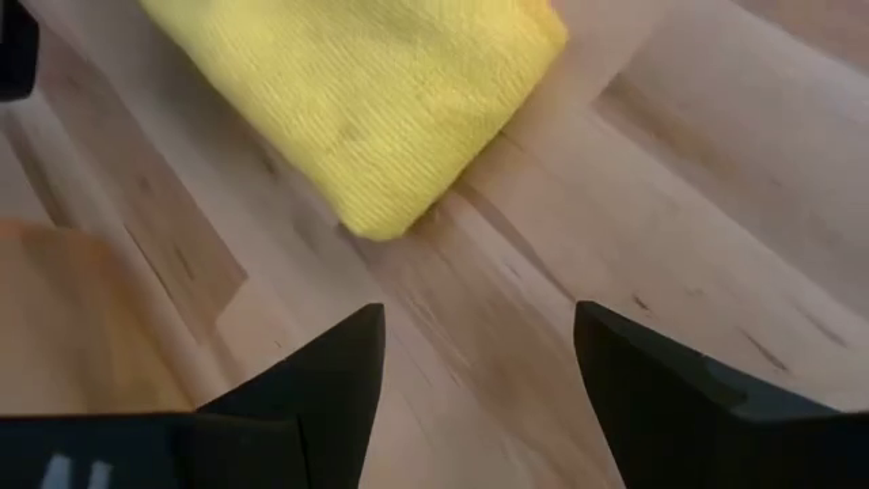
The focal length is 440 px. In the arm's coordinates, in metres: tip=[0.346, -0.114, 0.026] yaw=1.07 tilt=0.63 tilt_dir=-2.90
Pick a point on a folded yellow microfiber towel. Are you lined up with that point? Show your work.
Folded yellow microfiber towel: at (367, 94)
Where the gripper would land, going straight down: (520, 314)
Error right in the picture: about -0.038 m
Error up in the picture: about 0.067 m
Picture right, in the arm's axes = (cos(yaw), sin(yaw)) = (cos(1.07), sin(1.07)) = (0.480, 0.877)
Picture up, in the arm's axes = (-sin(yaw), cos(yaw)) = (-0.877, 0.480)
Move = error right * picture right + error up * picture up = -0.038 * (0.480, 0.877) + 0.067 * (-0.877, 0.480) = (-0.077, -0.001) m
Target = tip + move = (0.346, -0.114) + (-0.077, -0.001) = (0.269, -0.115) m
Distance to move = sqrt((-0.077)^2 + (-0.001)^2) = 0.077 m
Lined up (within 0.02 m)? 0.077 >= 0.02, so no
